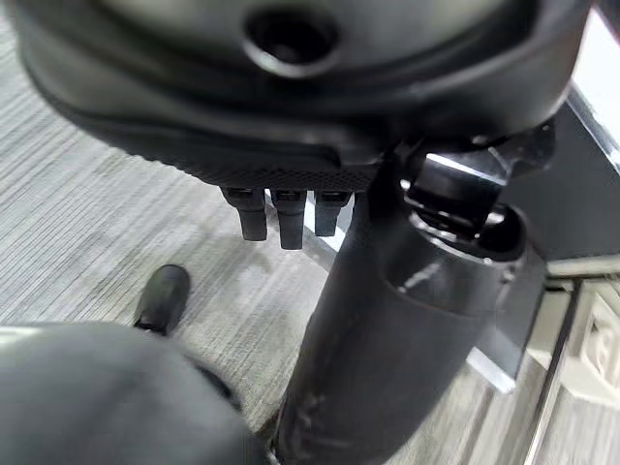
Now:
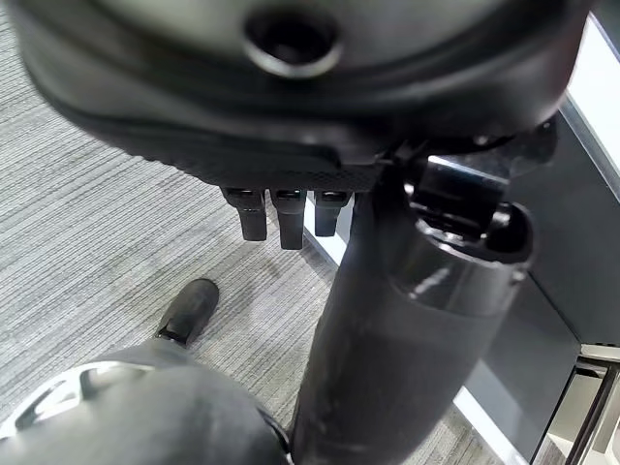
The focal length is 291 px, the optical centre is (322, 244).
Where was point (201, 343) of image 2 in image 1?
[183, 329]
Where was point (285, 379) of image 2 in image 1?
[277, 347]
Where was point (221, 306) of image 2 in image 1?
[196, 289]
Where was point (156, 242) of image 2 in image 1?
[111, 234]
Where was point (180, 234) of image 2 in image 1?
[136, 222]
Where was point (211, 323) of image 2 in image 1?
[189, 307]
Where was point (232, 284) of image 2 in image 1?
[204, 265]
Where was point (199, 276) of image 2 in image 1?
[166, 263]
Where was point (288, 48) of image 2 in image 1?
on the gripper
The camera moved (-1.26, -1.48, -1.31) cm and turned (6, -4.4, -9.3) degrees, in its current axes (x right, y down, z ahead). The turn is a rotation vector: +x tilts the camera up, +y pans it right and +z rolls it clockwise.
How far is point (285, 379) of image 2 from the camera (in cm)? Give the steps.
Same point in image 1: (277, 347)
Lens distortion: small
Without the rotation = (277, 347) rotated by (-6, 4.4, 9.3) degrees = (279, 374)
Parallax in x = 279 - 285 = -6 px, too small to triangulate
Depth ≈ 61.3 cm
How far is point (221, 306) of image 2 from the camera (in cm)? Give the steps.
Same point in image 1: (196, 289)
Lens distortion: small
Without the rotation = (196, 289) rotated by (-6, 4.4, 9.3) degrees = (212, 300)
Parallax in x = 212 - 221 = -9 px, too small to triangulate
Depth ≈ 58.5 cm
